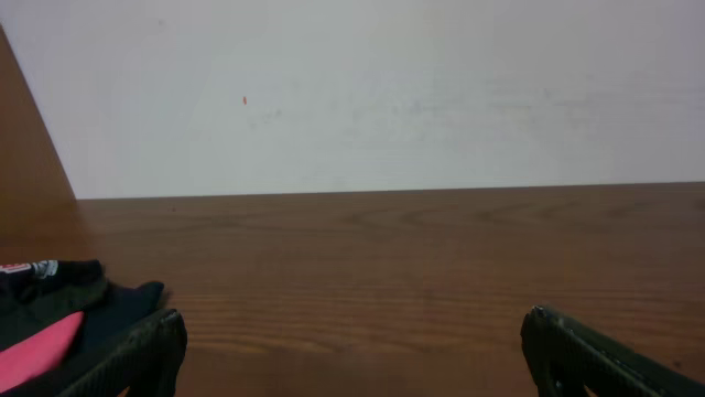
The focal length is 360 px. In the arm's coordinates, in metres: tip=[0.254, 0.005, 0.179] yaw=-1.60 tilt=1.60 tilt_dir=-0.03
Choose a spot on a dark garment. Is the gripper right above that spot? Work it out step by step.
Dark garment: pixel (50, 291)
Spot straight below the gripper: below the picture
Offset right in the picture ≈ -0.336 m
Offset up in the picture ≈ 0.237 m
Picture right, in the arm's axes = (cos(yaw), sin(yaw)) = (cos(-1.60), sin(-1.60)) = (-0.029, -1.000)
Picture up, in the arm's axes = (-sin(yaw), cos(yaw)) = (1.000, -0.029)
Move = offset right · picture right + offset up · picture up = -0.336 · (-0.029, -1.000) + 0.237 · (1.000, -0.029) = (0.247, 0.329) m
New position = tip + move = (0.254, 0.005) + (0.247, 0.329) = (0.501, 0.334) m
Length of the move = √(0.247² + 0.329²) = 0.411 m
Lined up (within 0.02 m)? 0.411 ≥ 0.02, so no
